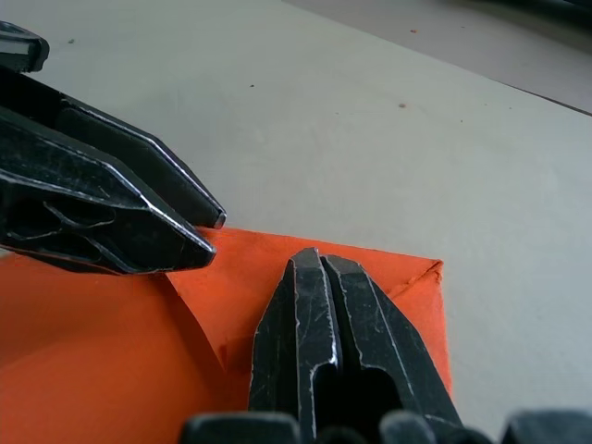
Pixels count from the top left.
| the surface at (x=531, y=59) z-depth | 21 centimetres. |
| Distance (the surface at (x=214, y=346), the surface at (x=470, y=326)) | 7 centimetres. |
| depth to the surface at (x=440, y=295) | 11 centimetres. |
| the surface at (x=445, y=73) camera depth | 20 centimetres. |
